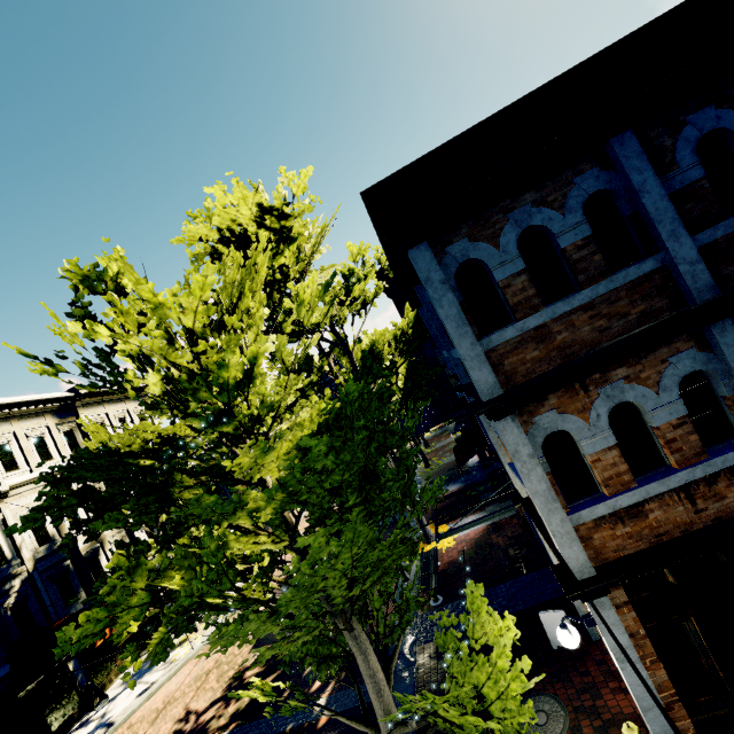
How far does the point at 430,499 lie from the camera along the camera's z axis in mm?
5230

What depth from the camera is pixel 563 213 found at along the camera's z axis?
5.20 m

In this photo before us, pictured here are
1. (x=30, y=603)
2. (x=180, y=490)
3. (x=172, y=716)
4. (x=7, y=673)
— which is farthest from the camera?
(x=30, y=603)

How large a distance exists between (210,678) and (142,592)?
14182 millimetres

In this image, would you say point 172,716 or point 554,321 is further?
point 172,716

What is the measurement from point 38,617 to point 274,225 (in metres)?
19.2

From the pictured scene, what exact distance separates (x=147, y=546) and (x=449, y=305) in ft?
17.5

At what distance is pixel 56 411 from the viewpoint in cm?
2022

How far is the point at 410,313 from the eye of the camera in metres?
14.0

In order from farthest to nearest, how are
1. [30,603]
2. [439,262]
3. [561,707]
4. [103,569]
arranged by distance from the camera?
[103,569] > [30,603] > [561,707] > [439,262]

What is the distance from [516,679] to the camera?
4.21 metres

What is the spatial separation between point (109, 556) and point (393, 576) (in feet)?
65.3

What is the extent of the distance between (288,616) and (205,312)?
4.09 metres

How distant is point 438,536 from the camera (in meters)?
9.43

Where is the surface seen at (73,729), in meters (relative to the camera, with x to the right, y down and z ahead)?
(-11.73, 14.53, 14.70)

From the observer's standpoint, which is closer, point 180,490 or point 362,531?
point 362,531

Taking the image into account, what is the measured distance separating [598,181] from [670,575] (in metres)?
5.68

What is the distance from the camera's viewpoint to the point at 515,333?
208 inches

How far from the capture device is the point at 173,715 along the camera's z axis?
1280cm

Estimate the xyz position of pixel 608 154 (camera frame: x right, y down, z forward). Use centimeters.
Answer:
(334, -294, 508)

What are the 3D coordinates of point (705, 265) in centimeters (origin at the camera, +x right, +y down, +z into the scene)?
(456, -137, 494)

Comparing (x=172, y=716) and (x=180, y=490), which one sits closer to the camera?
(x=180, y=490)

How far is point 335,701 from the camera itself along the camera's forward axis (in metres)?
9.98
